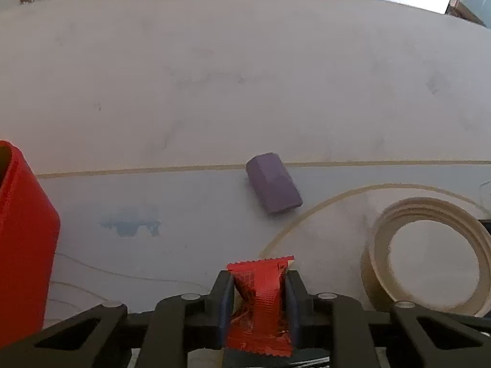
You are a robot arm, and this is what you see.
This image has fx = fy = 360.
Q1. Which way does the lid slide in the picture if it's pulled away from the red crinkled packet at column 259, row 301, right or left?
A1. right

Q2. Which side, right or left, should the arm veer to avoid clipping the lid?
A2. left

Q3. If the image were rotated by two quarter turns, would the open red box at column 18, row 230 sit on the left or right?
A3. right

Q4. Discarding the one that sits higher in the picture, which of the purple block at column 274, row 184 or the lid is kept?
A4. the lid

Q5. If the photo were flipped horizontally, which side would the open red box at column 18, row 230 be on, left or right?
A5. right

